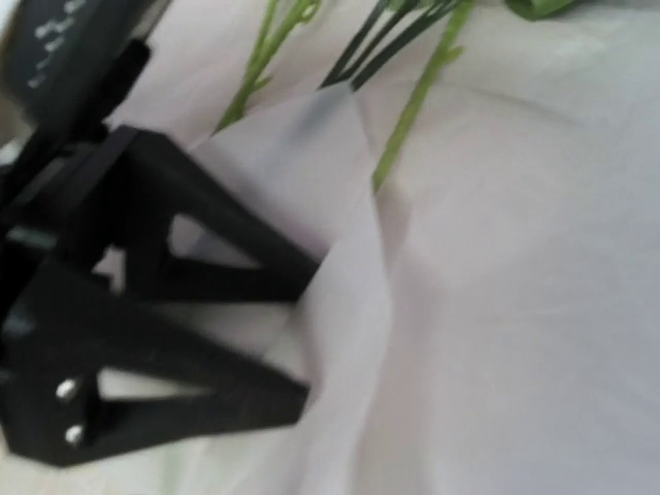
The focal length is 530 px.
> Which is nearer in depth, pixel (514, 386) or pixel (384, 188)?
Pixel (514, 386).
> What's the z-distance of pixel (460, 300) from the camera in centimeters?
17.3cm.
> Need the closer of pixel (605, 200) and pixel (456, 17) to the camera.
Pixel (605, 200).
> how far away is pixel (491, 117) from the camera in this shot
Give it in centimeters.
20.2cm.
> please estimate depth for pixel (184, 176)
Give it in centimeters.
17.5cm.
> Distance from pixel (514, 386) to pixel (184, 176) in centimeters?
12.7cm.
